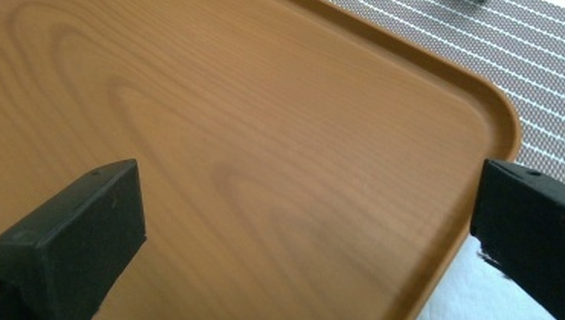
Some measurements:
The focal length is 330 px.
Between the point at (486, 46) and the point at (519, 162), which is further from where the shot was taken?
the point at (486, 46)
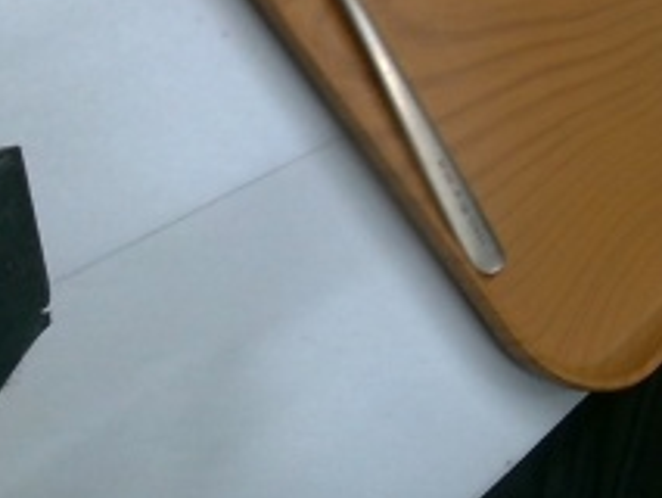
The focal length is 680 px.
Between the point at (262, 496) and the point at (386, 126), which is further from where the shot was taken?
the point at (386, 126)
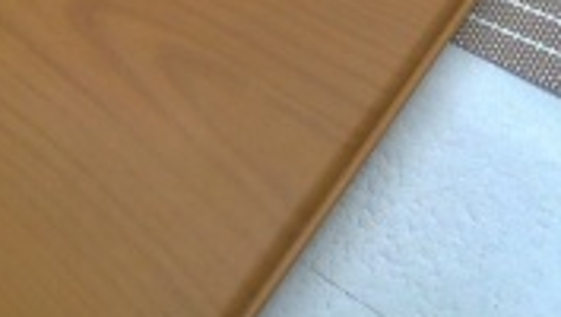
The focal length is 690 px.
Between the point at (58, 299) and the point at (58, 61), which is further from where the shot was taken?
the point at (58, 61)
